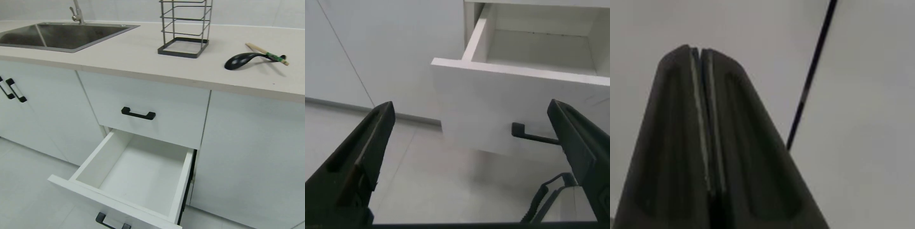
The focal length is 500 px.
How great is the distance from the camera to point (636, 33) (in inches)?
13.70

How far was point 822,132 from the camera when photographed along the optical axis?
38.4cm

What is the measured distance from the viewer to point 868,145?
384 millimetres

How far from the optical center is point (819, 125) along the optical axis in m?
0.377

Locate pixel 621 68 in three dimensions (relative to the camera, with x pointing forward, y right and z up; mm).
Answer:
(384, -111, 36)

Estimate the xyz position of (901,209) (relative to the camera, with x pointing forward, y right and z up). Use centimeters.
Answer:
(44.1, 10.8, -7.5)

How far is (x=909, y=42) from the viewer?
0.301 m

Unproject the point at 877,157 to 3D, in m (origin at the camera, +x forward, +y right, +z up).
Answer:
(0.393, 0.081, -0.030)

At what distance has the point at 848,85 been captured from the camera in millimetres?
338

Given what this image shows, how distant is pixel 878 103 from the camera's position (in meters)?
0.346

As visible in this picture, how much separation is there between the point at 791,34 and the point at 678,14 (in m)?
0.074

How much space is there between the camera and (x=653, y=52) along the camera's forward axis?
361mm

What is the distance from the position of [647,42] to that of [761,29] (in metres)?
0.089

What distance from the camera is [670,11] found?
0.322 meters
